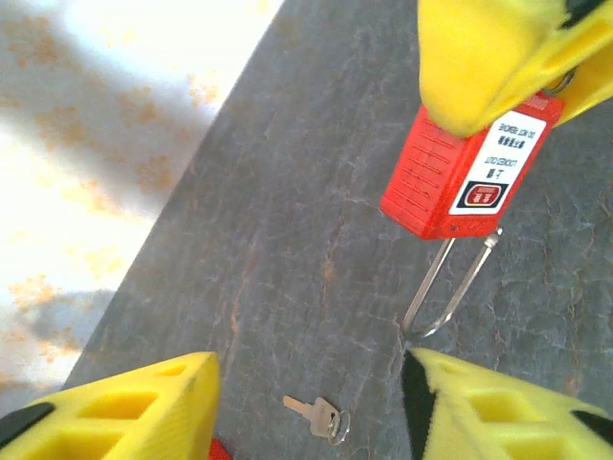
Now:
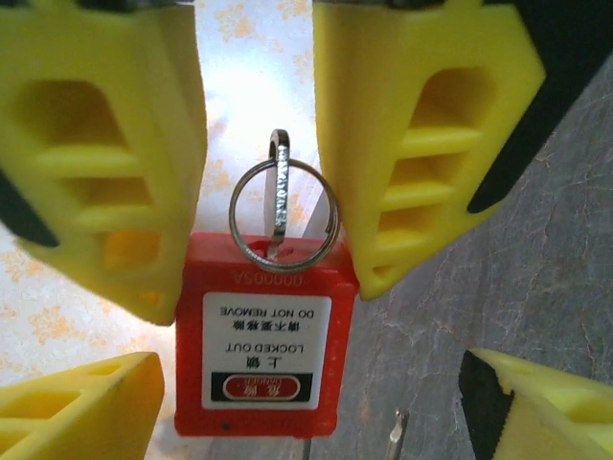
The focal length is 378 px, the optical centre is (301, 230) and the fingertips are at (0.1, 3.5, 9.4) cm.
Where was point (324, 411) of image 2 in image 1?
[500, 215]
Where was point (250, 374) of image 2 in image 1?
[484, 183]
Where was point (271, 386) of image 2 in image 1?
[487, 194]
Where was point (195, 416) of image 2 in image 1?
[441, 220]
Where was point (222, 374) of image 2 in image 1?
[472, 183]
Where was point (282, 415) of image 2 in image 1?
[481, 218]
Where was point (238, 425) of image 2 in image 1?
[460, 227]
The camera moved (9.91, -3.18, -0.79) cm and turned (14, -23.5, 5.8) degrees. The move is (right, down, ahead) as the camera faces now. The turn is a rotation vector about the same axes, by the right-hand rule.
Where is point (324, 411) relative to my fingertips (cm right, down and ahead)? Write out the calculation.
Same point in image 1: (500, 215)
Lens distortion: small
With the camera's turn undone = (500, 215) rotated by (-14, 23.5, -5.8) degrees = (781, 284)
Disparity in x = 781 - 324 = 457 px
Pixels from centre = 781 - 301 = 480 px
Depth = (focal length × move right - pixels from centre × move ahead) / disparity = (378 × 9.91 - 480 × (-0.79)) / 457 = (3745.98 - (-379.2)) / 457 = 4125.18 / 457 = 9.0 cm
Right of the camera = (x - centre x) × depth / focal length = (324 - 301) × 9.0 / 378 = 0.5 cm
Down from the camera = (y - centre y) × depth / focal length = (411 - 230) × 9.0 / 378 = 4.3 cm
Offset = (right, down, depth) - fingertips = (0.5, 4.3, 9.0) - (0.1, 3.5, 9.4) = (0.4, 0.8, -0.4) cm
Would closing now pinch that exact spot? yes
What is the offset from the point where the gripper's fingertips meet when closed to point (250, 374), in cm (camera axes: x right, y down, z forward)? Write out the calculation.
Same point in image 1: (484, 183)
Lens distortion: small
With the camera's turn undone = (484, 183) rotated by (-14, 23.5, -5.8) degrees = (734, 242)
Disparity in x = 734 - 250 = 484 px
Pixels from centre = 734 - 301 = 433 px
Depth = (focal length × move right - pixels from centre × move ahead) / disparity = (378 × 9.91 - 433 × (-0.79)) / 484 = (3745.98 - (-342.07)) / 484 = 4088.05 / 484 = 8.4 cm
Right of the camera = (x - centre x) × depth / focal length = (250 - 301) × 8.4 / 378 = -1.1 cm
Down from the camera = (y - centre y) × depth / focal length = (374 - 230) × 8.4 / 378 = 3.2 cm
Offset = (right, down, depth) - fingertips = (-1.1, 3.2, 8.4) - (0.1, 3.5, 9.4) = (-1.2, -0.3, -1.0) cm
Would closing now pinch that exact spot? yes
